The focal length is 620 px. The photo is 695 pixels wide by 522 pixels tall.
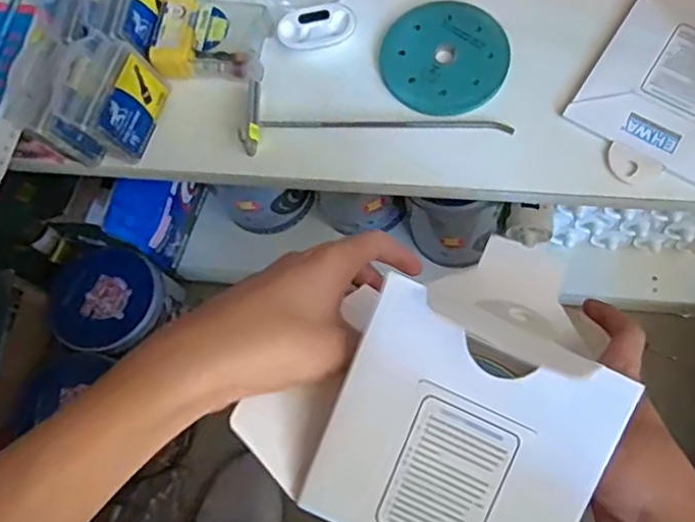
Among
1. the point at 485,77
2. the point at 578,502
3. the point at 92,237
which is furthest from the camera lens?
the point at 92,237

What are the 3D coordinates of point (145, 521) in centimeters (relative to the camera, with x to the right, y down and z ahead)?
(-20.5, 27.4, 70.4)

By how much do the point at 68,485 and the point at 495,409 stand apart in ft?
0.593

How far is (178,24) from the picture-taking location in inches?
20.16

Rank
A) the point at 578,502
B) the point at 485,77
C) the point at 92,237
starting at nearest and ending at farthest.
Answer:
1. the point at 578,502
2. the point at 485,77
3. the point at 92,237

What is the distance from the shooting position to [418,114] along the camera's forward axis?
1.563 feet

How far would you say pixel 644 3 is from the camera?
46.5cm

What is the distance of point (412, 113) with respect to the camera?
476mm

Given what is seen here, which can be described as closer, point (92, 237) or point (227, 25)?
point (227, 25)

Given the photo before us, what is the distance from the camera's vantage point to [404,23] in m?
0.505

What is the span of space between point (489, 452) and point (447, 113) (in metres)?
0.278

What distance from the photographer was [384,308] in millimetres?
305

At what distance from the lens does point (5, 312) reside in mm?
666

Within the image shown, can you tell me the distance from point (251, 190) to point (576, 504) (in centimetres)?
56.1

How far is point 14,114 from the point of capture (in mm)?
480

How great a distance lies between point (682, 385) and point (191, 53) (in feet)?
2.127

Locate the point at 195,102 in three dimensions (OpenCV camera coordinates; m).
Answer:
(-0.122, -0.132, 0.542)

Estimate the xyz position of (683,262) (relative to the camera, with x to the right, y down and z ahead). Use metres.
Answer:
(0.402, 0.002, 0.685)

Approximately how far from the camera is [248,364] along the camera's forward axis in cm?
29.4

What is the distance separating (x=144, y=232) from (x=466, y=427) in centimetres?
49.4

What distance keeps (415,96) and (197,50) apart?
17.5 centimetres

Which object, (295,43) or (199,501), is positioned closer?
(295,43)

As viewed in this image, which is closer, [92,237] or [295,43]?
[295,43]
